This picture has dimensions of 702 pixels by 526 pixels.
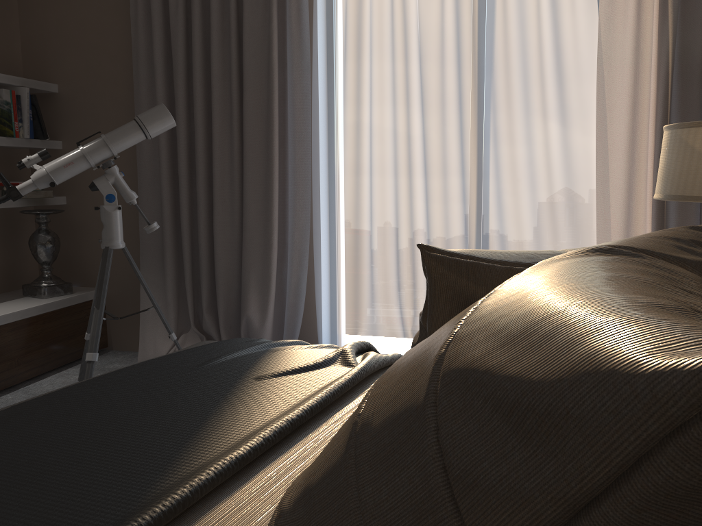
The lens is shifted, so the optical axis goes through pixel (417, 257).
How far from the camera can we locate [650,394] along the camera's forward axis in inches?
10.6

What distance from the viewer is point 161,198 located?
10.9ft

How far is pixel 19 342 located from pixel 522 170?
2694 millimetres

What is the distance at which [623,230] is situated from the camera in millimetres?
2964

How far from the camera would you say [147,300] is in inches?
134

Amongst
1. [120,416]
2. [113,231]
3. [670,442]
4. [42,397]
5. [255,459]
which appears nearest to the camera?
[670,442]

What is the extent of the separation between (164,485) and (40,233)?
3.05m

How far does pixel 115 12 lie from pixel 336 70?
1.36 m

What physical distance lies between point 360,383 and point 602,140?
207 cm

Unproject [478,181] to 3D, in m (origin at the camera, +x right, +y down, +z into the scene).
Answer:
(0.31, -0.39, 3.07)

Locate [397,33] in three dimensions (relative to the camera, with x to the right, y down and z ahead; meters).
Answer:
(-0.10, -1.12, 3.03)

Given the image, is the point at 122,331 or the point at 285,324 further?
the point at 122,331

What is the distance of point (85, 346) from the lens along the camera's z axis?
298 cm

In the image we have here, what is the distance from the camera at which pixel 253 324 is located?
124 inches

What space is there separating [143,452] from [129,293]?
2960 mm

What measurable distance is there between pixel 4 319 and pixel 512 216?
101 inches

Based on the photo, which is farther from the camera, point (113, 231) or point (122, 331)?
point (122, 331)

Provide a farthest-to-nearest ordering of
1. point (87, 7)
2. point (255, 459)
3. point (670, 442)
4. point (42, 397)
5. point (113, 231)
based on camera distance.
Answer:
point (87, 7), point (113, 231), point (42, 397), point (255, 459), point (670, 442)

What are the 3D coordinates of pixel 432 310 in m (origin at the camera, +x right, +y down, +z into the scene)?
(0.02, 0.08, 0.84)

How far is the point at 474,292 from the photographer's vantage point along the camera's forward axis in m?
0.80

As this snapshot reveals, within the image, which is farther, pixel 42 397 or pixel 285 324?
pixel 285 324

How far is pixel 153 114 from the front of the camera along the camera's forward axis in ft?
9.08

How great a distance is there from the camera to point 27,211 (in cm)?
332
